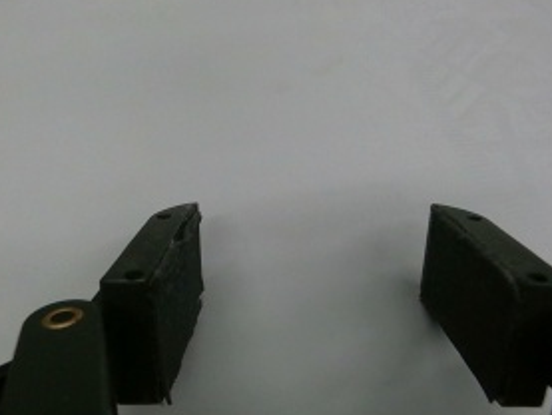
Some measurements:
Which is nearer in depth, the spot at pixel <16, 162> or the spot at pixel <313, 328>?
Of the spot at pixel <16, 162> and the spot at pixel <313, 328>, the lower depth value goes to the spot at pixel <313, 328>.

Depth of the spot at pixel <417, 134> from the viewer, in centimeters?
The spot at pixel <417, 134> has a depth from the camera of 13.8 centimetres.

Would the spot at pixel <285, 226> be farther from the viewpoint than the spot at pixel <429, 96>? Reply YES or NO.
NO

